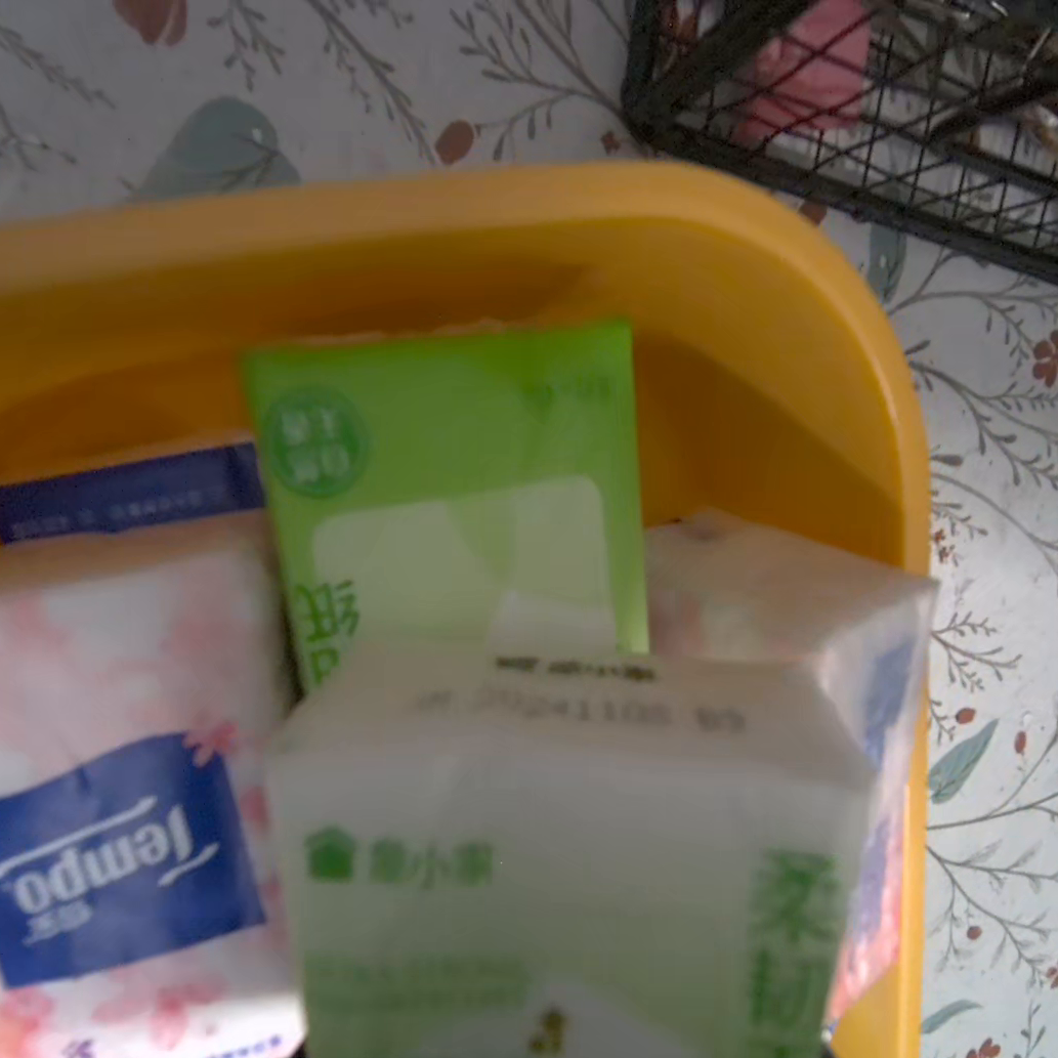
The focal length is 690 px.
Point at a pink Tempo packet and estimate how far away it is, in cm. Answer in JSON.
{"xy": [46, 831], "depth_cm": 8.2}
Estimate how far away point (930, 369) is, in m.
0.183
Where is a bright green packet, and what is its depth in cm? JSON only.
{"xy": [449, 479], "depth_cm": 8.7}
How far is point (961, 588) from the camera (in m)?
0.207
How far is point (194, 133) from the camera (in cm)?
12.0
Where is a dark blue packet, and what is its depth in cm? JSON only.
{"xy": [120, 495], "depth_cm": 10.1}
